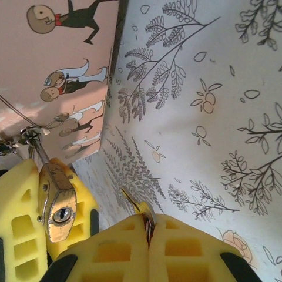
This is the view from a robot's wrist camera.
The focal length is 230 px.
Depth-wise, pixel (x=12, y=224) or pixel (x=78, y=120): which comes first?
pixel (x=12, y=224)
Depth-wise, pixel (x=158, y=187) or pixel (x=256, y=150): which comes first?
pixel (x=256, y=150)
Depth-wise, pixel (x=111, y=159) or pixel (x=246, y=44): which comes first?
pixel (x=246, y=44)
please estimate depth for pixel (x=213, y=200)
approx. 10.7 cm
